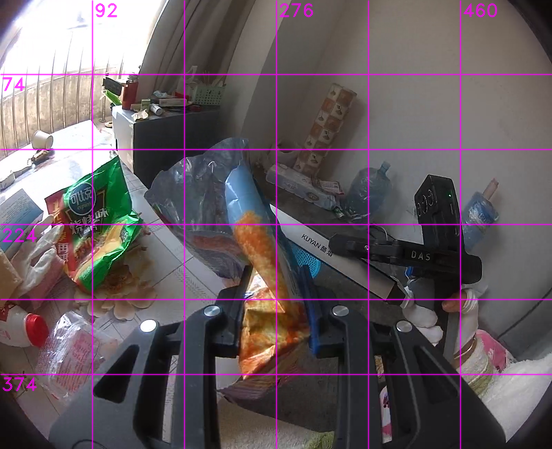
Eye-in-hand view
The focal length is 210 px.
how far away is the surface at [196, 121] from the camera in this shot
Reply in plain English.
0.989 meters.
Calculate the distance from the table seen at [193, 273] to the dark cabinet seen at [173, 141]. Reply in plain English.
Roughly 0.933 meters in a straight line.
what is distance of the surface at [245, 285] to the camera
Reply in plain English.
Depth: 0.100 meters.
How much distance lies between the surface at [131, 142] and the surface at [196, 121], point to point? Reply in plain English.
I get 0.373 meters.
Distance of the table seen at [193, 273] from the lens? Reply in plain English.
Depth: 0.261 meters.
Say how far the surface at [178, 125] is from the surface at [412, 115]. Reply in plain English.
roughly 1.505 meters
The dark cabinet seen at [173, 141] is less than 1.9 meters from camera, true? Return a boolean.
True
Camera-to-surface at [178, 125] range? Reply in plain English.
Roughly 0.904 meters from the viewpoint.
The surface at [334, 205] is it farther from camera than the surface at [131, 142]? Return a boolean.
True
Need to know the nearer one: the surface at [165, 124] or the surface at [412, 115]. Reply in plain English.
The surface at [165, 124] is in front.
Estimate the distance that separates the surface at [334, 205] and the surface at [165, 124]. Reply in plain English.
Roughly 1.159 meters in a straight line.
